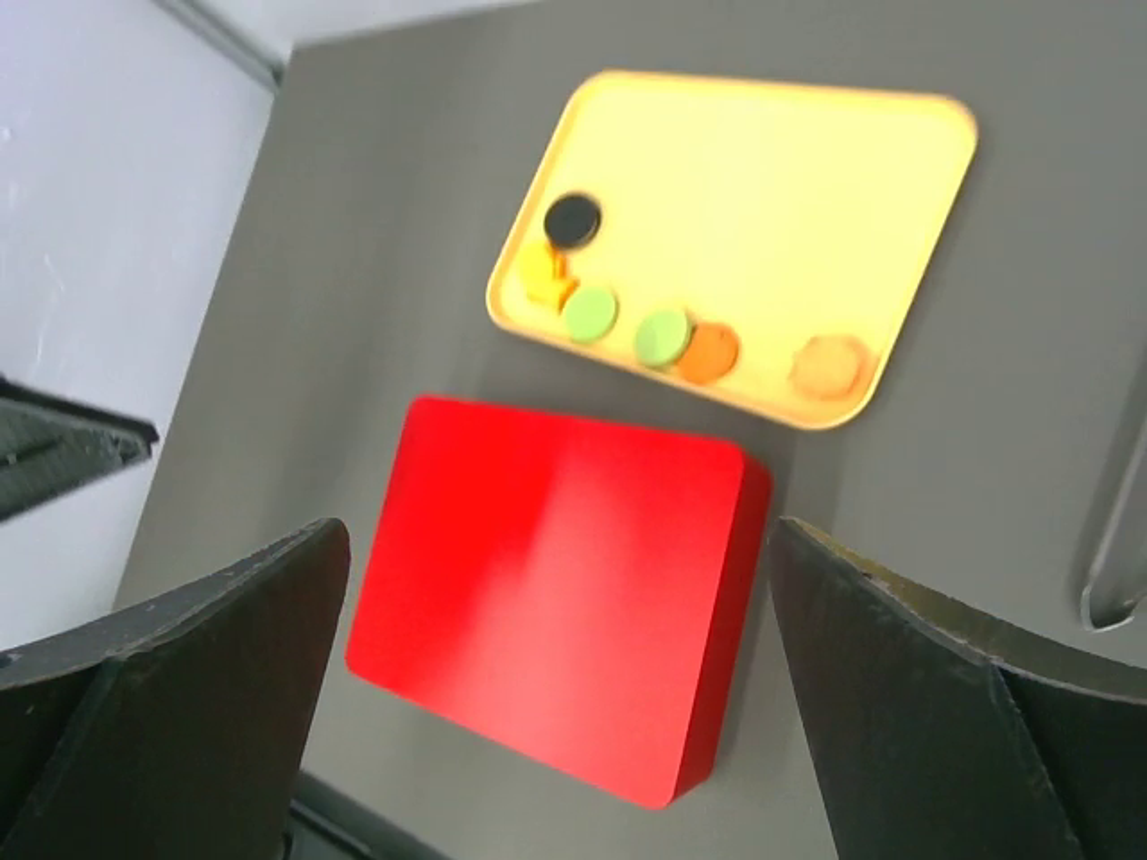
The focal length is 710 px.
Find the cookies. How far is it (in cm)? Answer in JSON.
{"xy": [590, 314], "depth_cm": 51.7}
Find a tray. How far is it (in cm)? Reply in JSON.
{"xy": [771, 162], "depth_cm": 48.4}
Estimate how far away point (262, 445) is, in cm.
67.7
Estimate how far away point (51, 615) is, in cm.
75.0
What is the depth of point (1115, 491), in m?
0.353
